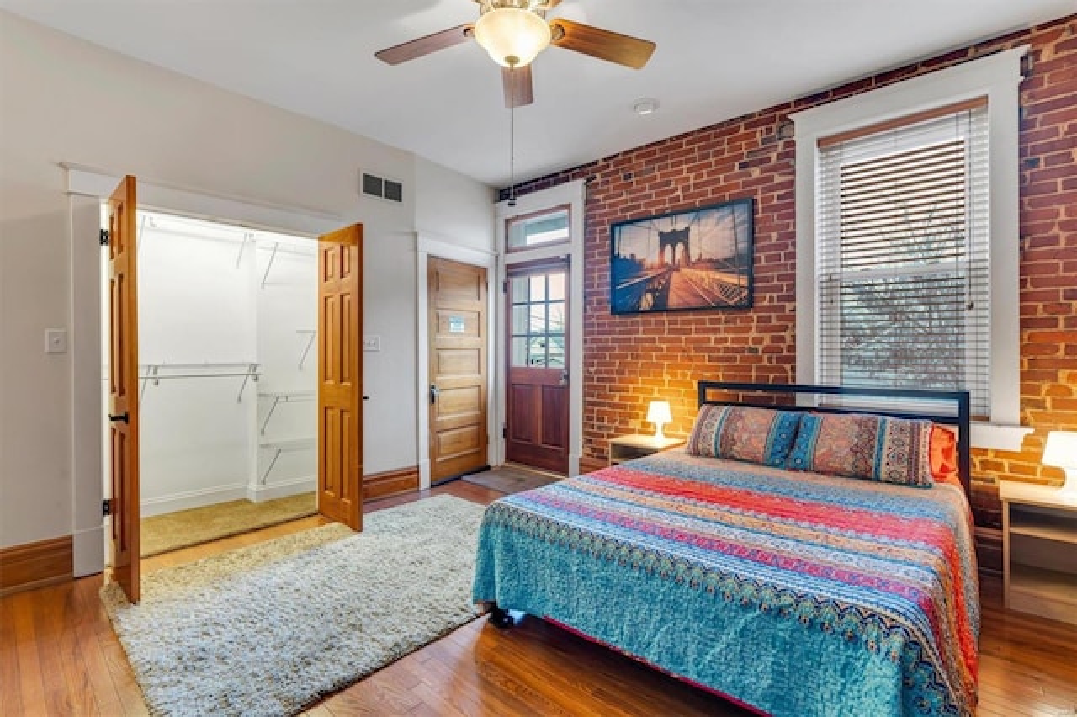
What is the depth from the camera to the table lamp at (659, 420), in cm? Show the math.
Edges: (659, 399), (659, 441)
Physical size across the view ≈ 31.7 cm
Size in the image = 441 - 399 = 42 px
Focal length ≈ 510 px
Depth = focal length · physical size / size in the image = 510 · 31.7 / 42 = 384.9 cm
